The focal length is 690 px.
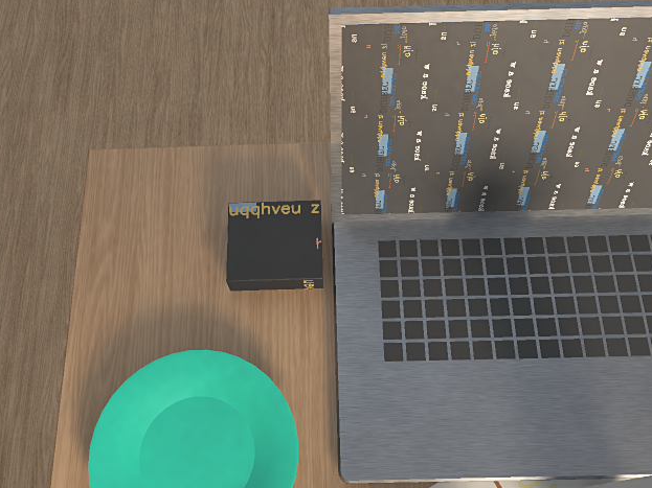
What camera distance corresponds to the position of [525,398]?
573 mm

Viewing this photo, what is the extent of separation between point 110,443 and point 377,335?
0.779 feet

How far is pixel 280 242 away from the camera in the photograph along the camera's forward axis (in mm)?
613

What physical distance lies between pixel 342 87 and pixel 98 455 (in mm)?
350

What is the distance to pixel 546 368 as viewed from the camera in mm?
583

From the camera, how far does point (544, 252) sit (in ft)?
2.045

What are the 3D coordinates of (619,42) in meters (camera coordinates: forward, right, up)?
(0.498, 0.210, 0.145)

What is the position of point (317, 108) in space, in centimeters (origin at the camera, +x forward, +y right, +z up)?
(161.6, -2.0, 31.8)

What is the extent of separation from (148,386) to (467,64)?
14.33 inches

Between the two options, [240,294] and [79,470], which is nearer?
[79,470]

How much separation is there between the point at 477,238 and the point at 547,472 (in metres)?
0.206

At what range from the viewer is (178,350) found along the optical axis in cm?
60.5

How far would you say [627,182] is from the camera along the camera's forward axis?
605 mm

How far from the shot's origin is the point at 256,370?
1.897ft

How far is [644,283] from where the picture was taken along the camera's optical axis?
2.001ft

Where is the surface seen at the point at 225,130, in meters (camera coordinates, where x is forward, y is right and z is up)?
(1.596, -0.232, 0.264)

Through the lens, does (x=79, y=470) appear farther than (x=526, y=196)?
No

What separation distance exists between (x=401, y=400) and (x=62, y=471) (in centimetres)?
28.5

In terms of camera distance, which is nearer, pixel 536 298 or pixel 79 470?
pixel 79 470

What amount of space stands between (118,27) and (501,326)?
1435 millimetres

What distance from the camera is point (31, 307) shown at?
4.709 feet
